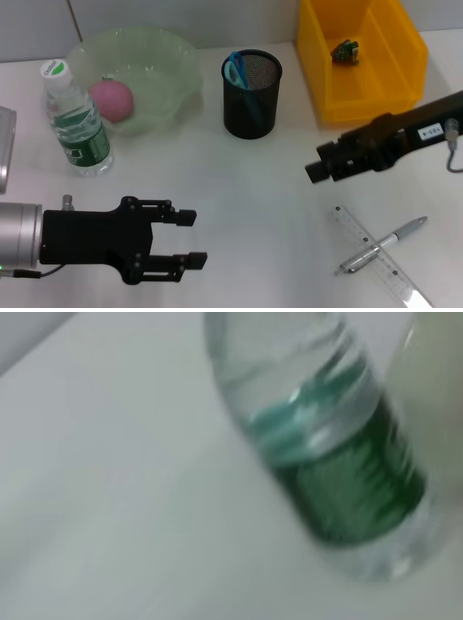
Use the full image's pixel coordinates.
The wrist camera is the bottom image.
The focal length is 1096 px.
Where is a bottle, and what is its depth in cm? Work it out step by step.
Location: (318, 427)
Opposite edges: (235, 425), (368, 362)
Size in the image = √((368 − 235)² + (425 − 362)²) = 147 px
Actual size ≈ 5.7 cm
Depth = focal length × actual size ÷ size in the image = 1096 × 5.7 ÷ 147 = 42.5 cm
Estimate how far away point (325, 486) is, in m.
0.445
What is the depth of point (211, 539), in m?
0.570
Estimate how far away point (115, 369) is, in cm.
75.1
